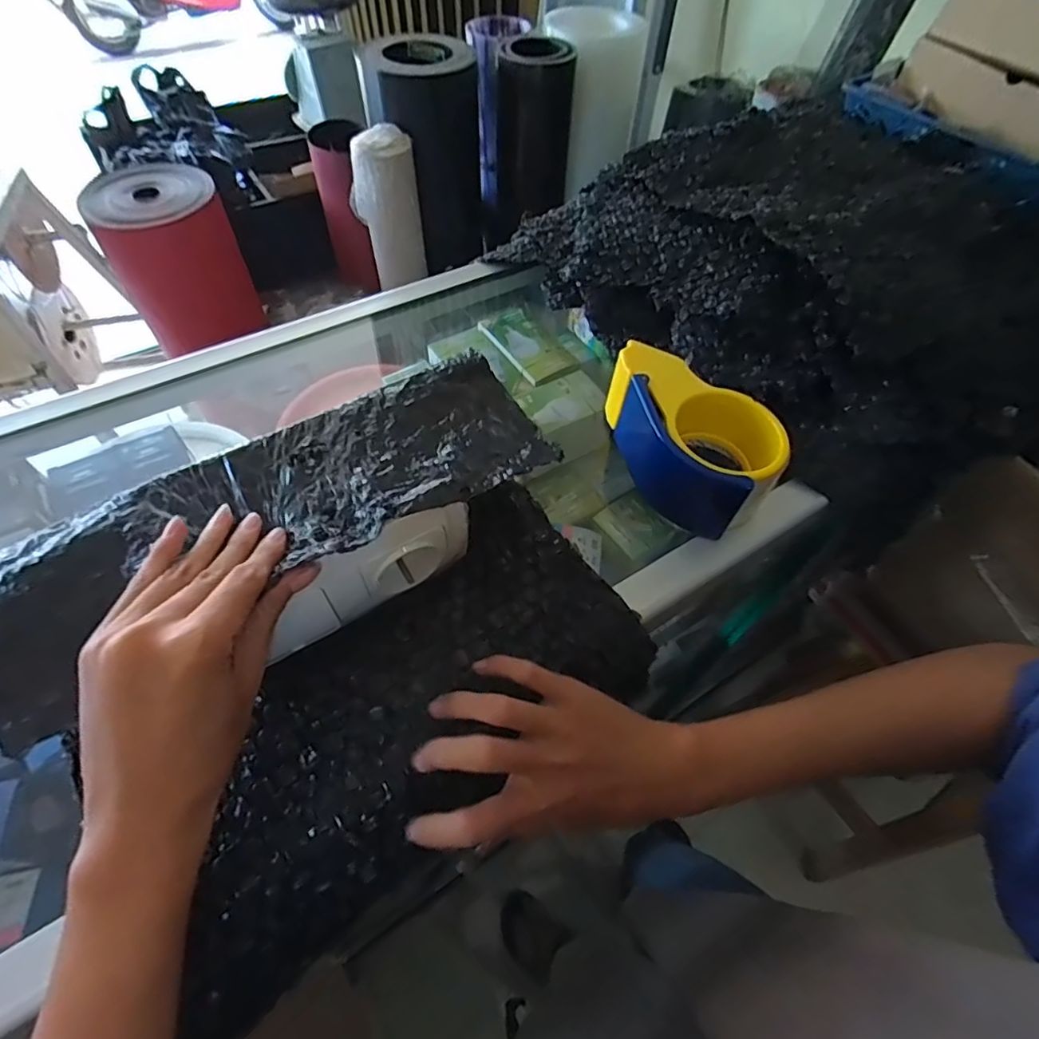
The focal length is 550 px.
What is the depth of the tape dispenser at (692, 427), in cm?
38.4
